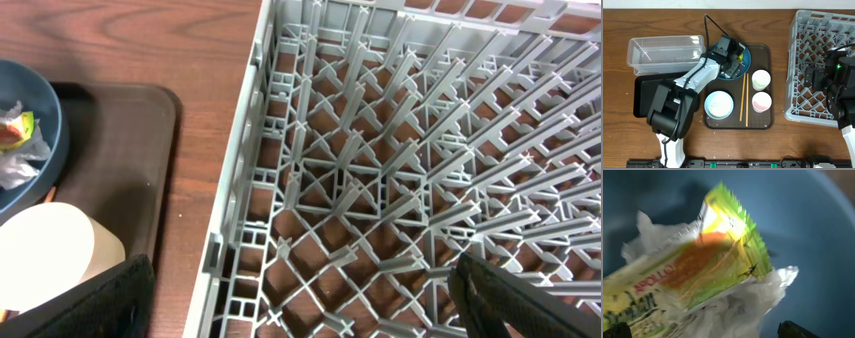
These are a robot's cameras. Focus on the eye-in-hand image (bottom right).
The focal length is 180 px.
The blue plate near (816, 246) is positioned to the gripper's right.
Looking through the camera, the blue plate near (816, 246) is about 9.1 cm away.
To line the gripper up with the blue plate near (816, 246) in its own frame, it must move 4.2 cm up.
